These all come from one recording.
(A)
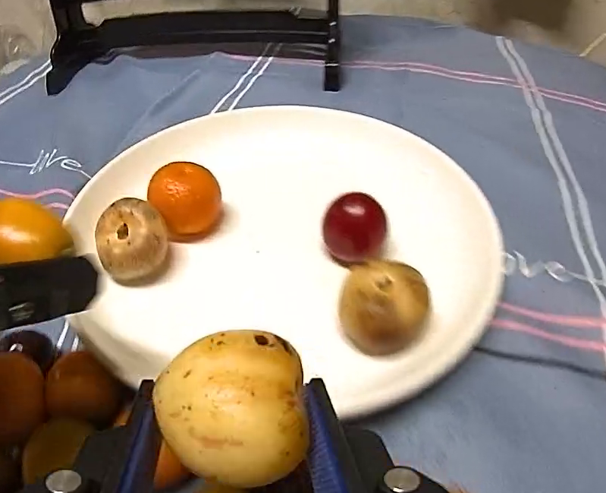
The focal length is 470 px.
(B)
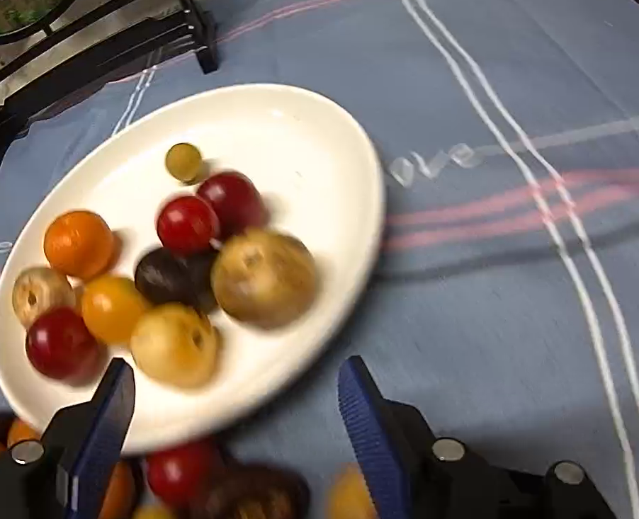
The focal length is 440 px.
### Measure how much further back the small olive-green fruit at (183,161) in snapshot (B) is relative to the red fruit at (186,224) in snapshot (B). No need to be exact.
About 8 cm.

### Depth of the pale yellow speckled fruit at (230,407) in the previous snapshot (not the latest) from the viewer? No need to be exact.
About 9 cm.

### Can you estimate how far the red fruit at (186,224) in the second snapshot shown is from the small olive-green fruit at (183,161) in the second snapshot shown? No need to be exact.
About 9 cm.

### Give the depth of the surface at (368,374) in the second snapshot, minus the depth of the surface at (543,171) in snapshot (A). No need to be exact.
-23 cm.

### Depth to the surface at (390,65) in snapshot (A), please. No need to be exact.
About 50 cm.

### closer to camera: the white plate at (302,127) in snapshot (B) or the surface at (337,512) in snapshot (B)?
The surface at (337,512) in snapshot (B).

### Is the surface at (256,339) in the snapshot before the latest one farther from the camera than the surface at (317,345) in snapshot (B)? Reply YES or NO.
NO.

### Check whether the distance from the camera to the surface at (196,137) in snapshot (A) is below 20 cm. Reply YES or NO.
NO.

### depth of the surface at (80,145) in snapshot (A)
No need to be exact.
About 37 cm.

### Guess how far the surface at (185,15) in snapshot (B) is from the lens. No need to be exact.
About 40 cm.

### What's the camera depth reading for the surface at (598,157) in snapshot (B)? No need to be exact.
About 20 cm.

